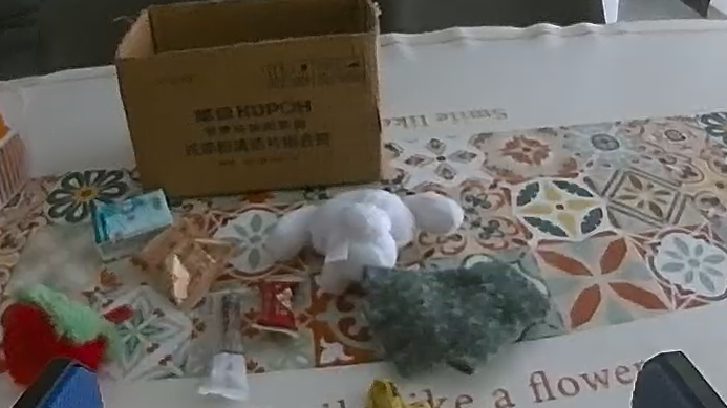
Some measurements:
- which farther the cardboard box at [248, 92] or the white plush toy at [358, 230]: cardboard box
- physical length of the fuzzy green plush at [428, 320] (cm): 12.8
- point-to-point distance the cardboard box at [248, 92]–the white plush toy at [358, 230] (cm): 16.9
